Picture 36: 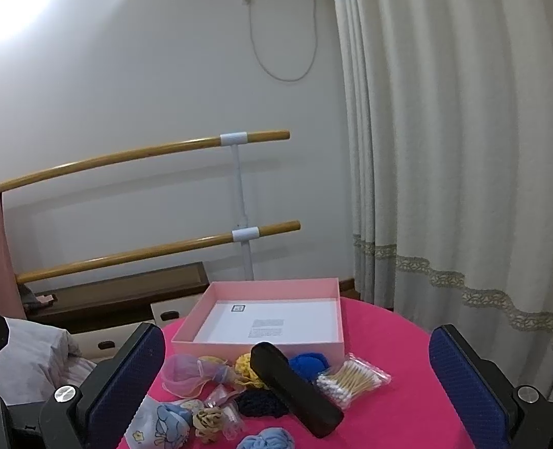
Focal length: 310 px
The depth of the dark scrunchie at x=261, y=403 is 374 millimeters.
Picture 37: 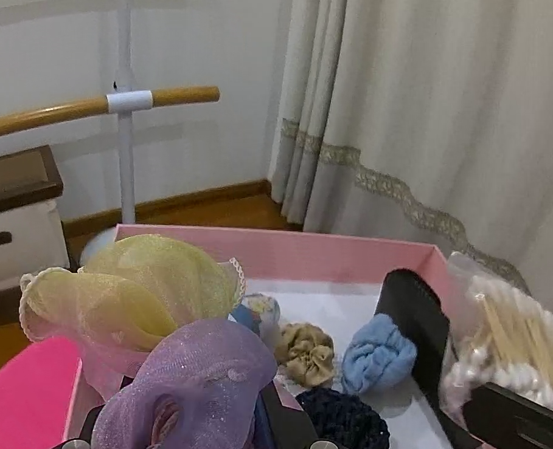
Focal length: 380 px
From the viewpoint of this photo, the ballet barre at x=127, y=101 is 903 millimeters away.
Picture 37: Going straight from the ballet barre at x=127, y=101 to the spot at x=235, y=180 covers 839 millimeters.
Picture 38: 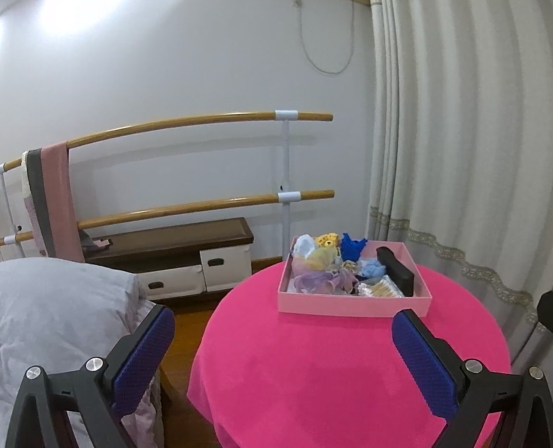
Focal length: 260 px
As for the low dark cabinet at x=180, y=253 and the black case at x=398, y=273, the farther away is the low dark cabinet.
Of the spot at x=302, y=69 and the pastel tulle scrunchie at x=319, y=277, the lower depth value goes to the pastel tulle scrunchie at x=319, y=277.
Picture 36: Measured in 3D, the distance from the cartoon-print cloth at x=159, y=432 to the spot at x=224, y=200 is 1556 millimeters.
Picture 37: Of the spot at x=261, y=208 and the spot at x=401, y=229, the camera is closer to the spot at x=401, y=229.
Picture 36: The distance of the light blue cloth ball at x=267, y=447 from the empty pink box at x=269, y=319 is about 337 millimeters.
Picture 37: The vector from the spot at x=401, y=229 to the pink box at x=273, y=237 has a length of 967 millimeters.
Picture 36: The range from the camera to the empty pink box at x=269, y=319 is 615 millimeters.
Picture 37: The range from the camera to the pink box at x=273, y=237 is 383 millimeters.
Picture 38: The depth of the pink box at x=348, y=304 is 450 millimeters.
